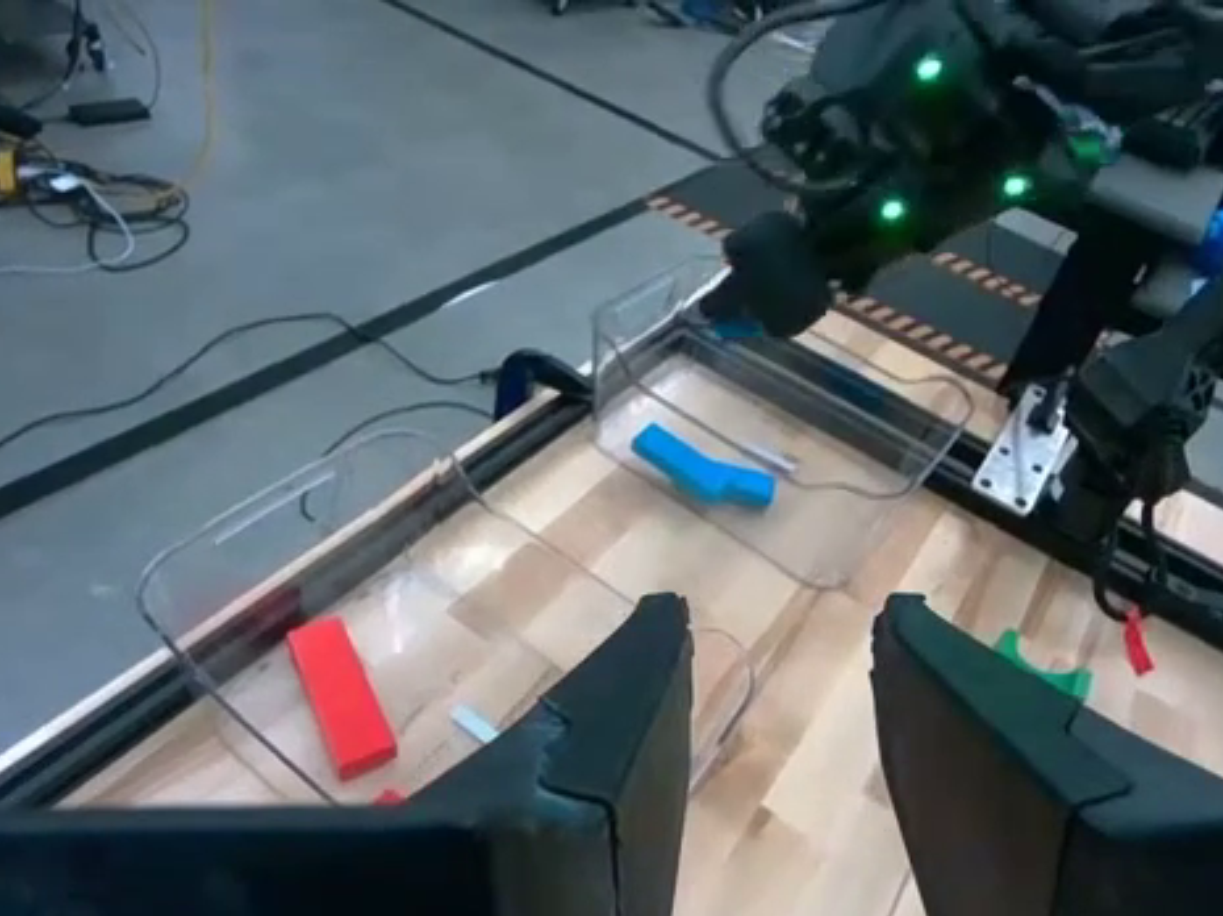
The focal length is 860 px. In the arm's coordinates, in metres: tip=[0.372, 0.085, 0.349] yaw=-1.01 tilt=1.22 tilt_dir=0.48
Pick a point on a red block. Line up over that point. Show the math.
Red block: pixel (340, 693)
Going straight down, the gripper lands: below the image
Error right in the image ≈ -0.135 m
Error up in the image ≈ 0.196 m
Image right, in the arm's axes = (cos(yaw), sin(yaw)) = (cos(-1.01), sin(-1.01)) = (0.532, -0.847)
Image up, in the arm's axes = (-sin(yaw), cos(yaw)) = (0.847, 0.532)
Move = error right × image right + error up × image up = -0.135 × (0.532, -0.847) + 0.196 × (0.847, 0.532) = (0.094, 0.219) m
New position = tip + move = (0.372, 0.085) + (0.094, 0.219) = (0.466, 0.304) m
Distance to move = √(0.094² + 0.219²) = 0.238 m
Lined up already (within 0.02 m)? 0.238 ≥ 0.02, so no
